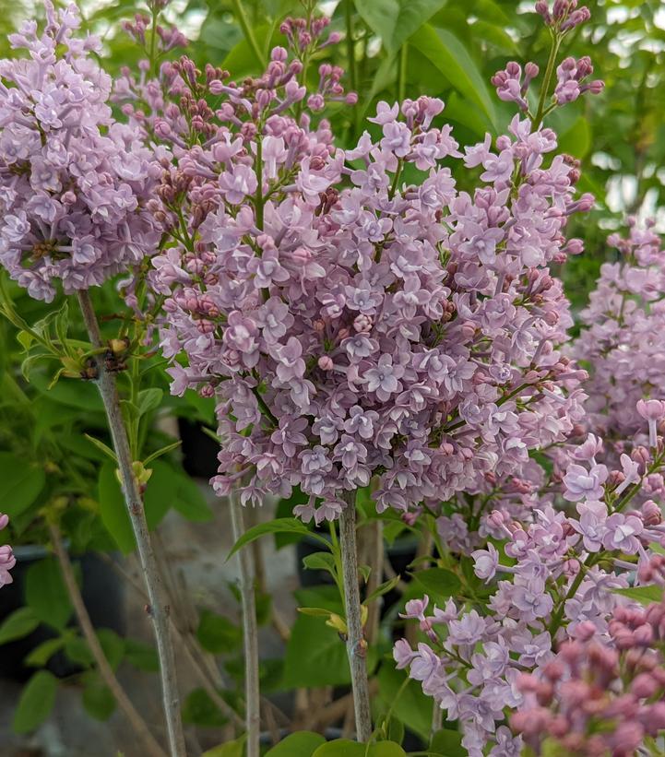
1. Determine the physical width of the flower stalk at pixel column 247, row 632.
0.3 inches.
2. Width of the clustered florets at pixel column 366, row 296 please.
[A] 3.9 inches
[B] 7.7 inches
B
3. will need to grip the thin twig at pixel column 354, row 620, how wide is it
0.3 inches.
4. Camera distance of the thin twig at pixel column 354, row 620?
[A] 12.5 inches
[B] 21.7 inches
B
5. Tell me which of the green leaf at pixel column 455, row 66 and the clustered florets at pixel column 366, row 296 sits nearer to the lens.
[A] the green leaf
[B] the clustered florets
B
6. How far apart, point to point, are the thin twig at pixel column 354, row 620 and the clustered florets at pixel column 366, row 296?
[A] 6.3 inches
[B] 9.3 inches
A
7. How far are the green leaf at pixel column 455, row 66 and the flower stalk at pixel column 247, row 632 from each other?
[A] 1.9 inches
[B] 12.9 inches
[C] 6.8 inches
[D] 3.6 inches
B
